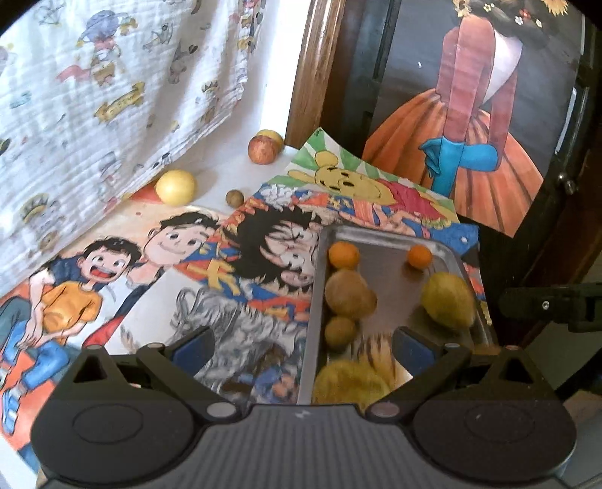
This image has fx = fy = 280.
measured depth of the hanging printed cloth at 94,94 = 17.9 cm.
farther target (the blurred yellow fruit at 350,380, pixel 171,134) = Pixel 171,134.
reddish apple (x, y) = 262,149
